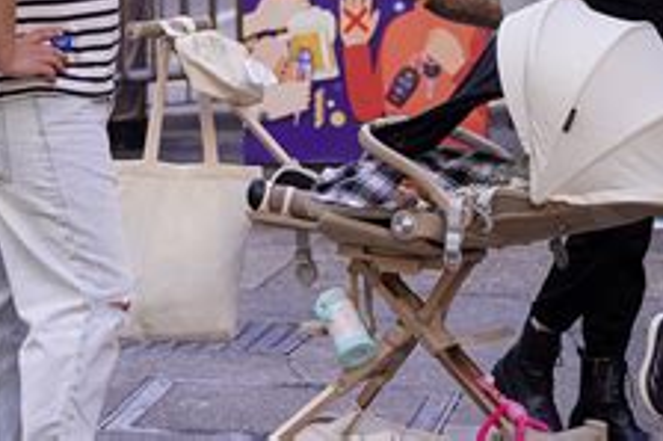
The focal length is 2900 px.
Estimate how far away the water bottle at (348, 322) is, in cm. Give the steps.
Edges: (326, 289), (363, 363)
Real size ≈ 18.8 cm
Size in the image = √((363 - 326)² + (363 - 289)²) = 83 px
Depth = focal length × real size / size in the image = 2900 × 18.8 / 83 = 656.9 cm
